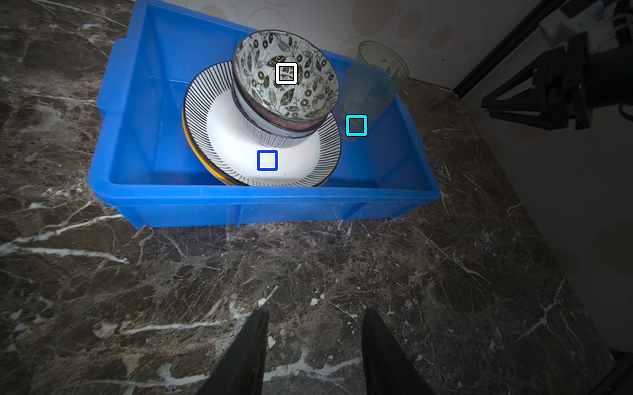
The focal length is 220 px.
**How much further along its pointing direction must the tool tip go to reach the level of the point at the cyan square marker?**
12.7 inches

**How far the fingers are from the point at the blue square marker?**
9.3 inches

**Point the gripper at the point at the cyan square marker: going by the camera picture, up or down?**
Up

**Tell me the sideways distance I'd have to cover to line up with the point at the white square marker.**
Left: 1.3 inches

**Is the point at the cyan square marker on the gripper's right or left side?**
Right

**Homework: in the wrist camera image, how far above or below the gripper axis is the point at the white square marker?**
Up: 3.7 inches

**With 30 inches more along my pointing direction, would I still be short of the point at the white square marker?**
Nope

